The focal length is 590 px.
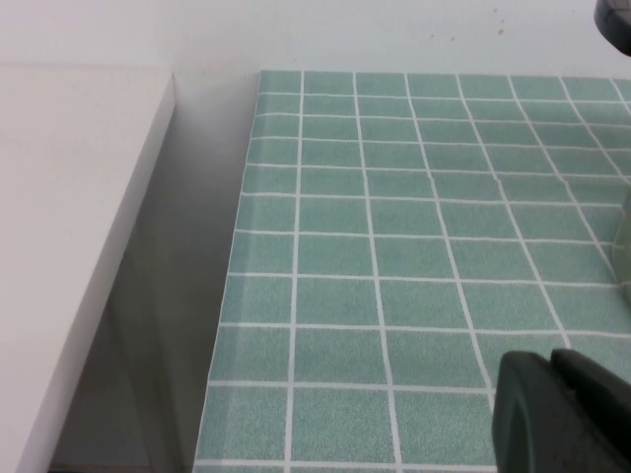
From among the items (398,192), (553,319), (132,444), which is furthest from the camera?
(132,444)

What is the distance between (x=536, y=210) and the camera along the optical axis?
411 millimetres

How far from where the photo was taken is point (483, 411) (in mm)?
285

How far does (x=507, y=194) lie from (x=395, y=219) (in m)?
0.09

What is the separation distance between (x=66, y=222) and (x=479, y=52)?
394mm

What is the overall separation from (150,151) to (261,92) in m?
0.12

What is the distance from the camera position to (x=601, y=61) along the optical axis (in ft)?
1.85

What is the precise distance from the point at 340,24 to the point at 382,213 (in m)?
0.23

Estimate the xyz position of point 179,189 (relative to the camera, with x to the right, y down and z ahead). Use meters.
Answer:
(-0.143, -0.060, 0.646)

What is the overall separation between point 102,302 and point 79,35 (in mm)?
302

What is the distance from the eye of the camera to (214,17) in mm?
535

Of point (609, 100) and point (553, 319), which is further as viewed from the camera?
point (609, 100)

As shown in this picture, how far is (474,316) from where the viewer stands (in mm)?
333

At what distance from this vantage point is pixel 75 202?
405mm

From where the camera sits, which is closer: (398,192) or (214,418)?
(214,418)

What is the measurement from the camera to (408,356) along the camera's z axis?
30.9 cm

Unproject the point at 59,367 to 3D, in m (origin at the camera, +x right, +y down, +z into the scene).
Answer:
(-0.128, 0.062, 0.305)

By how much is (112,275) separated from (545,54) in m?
0.44

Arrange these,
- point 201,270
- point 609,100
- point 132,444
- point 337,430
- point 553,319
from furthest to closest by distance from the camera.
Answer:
1. point 132,444
2. point 201,270
3. point 609,100
4. point 553,319
5. point 337,430

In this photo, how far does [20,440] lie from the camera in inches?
10.63

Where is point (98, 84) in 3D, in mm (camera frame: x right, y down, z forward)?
(-192, -144, 538)

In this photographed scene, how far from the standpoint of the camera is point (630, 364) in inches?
12.18

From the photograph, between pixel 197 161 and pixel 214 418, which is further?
pixel 197 161
